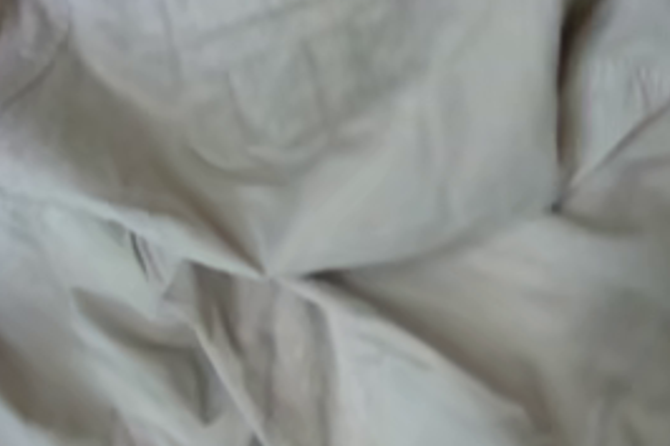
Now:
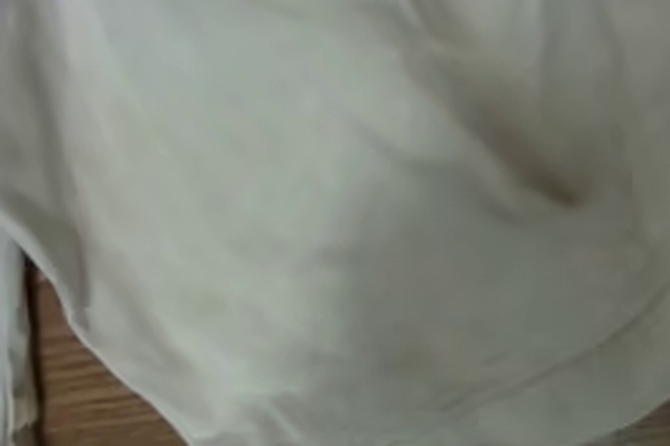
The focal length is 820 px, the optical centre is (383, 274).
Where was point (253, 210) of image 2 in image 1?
out of view
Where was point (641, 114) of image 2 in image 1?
out of view
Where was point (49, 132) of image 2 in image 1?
[325, 441]
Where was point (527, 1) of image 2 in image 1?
[590, 417]
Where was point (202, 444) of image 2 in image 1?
out of view
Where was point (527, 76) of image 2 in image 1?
out of view
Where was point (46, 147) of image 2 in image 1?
out of view
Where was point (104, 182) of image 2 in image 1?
out of view
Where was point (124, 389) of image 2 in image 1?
out of view
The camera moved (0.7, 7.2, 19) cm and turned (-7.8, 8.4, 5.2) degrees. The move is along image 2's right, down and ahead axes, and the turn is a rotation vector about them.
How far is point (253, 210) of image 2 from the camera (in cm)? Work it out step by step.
Match in image 1: out of view, so can't triangulate
Estimated depth ~ 21.9 cm
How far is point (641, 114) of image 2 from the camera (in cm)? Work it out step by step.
Match in image 1: out of view, so can't triangulate
Estimated depth ~ 19.6 cm
